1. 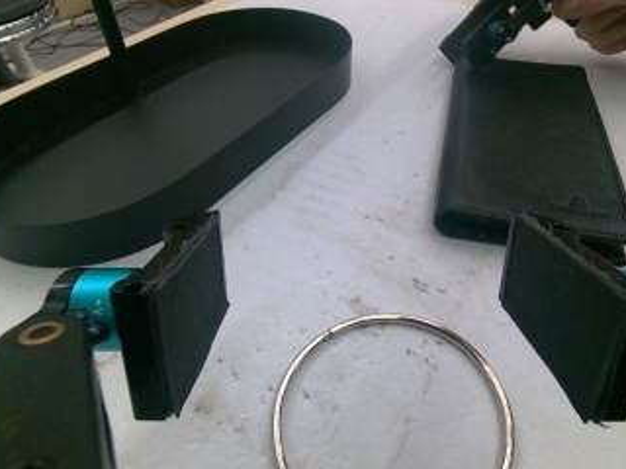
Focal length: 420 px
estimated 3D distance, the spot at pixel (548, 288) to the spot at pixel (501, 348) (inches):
4.0
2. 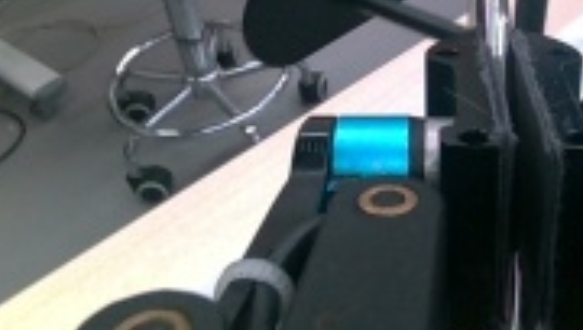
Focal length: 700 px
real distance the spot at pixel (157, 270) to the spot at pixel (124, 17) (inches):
54.6
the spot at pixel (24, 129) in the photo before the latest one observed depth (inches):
11.1
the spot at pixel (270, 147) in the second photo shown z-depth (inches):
16.3
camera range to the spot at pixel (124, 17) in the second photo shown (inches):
65.3
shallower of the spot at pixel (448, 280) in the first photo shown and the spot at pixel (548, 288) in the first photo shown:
spot at pixel (548, 288) in the first photo shown
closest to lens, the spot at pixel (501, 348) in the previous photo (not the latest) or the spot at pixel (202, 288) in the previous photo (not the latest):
spot at pixel (202, 288) in the previous photo (not the latest)
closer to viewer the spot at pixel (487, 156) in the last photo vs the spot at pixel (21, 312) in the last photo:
spot at pixel (487, 156) in the last photo
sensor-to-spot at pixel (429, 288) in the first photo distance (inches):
7.7
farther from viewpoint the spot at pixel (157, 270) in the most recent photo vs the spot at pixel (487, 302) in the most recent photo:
spot at pixel (157, 270) in the most recent photo
